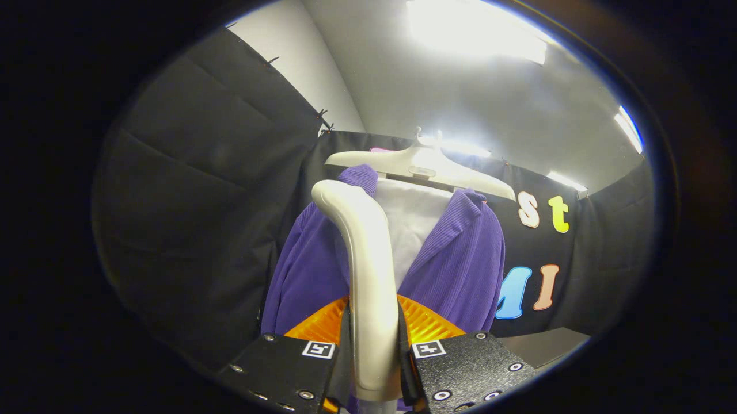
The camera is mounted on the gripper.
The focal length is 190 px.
Distance, the white garment steamer @ column 363, row 259 to the white shirt @ column 411, row 221?
A: 4.5 cm
B: 8.7 cm
C: 16.7 cm
=> C
In this picture, how far from the camera is the white shirt @ column 411, row 221?
A: 5.6 cm
B: 12.3 cm
C: 27.1 cm
=> C
So which is further, the surface at column 532, row 229 or the purple corduroy jacket @ column 460, row 265?
A: the surface at column 532, row 229
B: the purple corduroy jacket @ column 460, row 265
=> A
depth from camera for the white garment steamer @ column 363, row 259
A: 11.8 cm
B: 21.9 cm
C: 6.4 cm
D: 40.6 cm
=> A
Please compute the straight-line distance between the surface at column 532, row 229 and the purple corduroy jacket @ column 460, row 265.
A: 138.7 cm
B: 88.2 cm
=> B
Which is further off, the surface at column 480, row 110 or the surface at column 451, row 139?
A: the surface at column 480, row 110
B: the surface at column 451, row 139
=> B
Tell me which of the surface at column 233, row 301 and the surface at column 510, row 126 sits nearer to the lens.
A: the surface at column 233, row 301
B: the surface at column 510, row 126
=> A
